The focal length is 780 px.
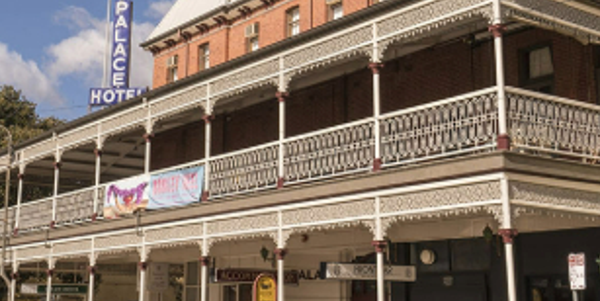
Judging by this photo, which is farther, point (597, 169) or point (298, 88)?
point (298, 88)

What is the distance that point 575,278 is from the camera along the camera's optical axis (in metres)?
10.2

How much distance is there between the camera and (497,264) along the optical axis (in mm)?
15254

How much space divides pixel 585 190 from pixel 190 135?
15188 millimetres

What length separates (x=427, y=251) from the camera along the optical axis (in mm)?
16715

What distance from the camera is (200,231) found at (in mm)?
16717

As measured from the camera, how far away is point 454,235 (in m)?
15.8

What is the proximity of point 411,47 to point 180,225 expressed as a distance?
6377mm

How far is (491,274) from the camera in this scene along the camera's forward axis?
1537 cm

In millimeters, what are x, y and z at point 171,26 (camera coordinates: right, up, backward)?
(-4729, 4547, -28467)

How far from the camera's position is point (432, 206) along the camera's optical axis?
12027 millimetres

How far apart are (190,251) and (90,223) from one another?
274cm

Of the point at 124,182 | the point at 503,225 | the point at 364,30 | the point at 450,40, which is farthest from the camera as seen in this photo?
the point at 124,182

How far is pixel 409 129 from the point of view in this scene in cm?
1302

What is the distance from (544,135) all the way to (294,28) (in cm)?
1238

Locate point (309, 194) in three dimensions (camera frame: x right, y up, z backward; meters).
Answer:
(0.18, -0.80, -14.13)

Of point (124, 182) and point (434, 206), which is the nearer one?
point (434, 206)

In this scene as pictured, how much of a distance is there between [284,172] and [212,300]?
9498 millimetres

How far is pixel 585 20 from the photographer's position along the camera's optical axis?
12778mm

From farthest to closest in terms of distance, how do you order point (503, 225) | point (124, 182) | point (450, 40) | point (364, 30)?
point (124, 182)
point (450, 40)
point (364, 30)
point (503, 225)

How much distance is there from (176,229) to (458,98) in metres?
8.02

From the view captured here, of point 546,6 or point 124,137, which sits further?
point 124,137

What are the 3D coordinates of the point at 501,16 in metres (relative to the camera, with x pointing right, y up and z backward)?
(3.01, 2.00, -11.67)
